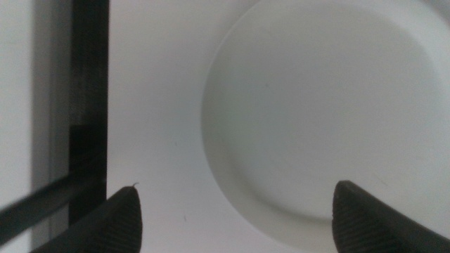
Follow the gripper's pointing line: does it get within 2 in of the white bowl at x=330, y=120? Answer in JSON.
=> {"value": false}
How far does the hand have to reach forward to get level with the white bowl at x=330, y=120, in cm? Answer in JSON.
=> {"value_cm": 11.0}
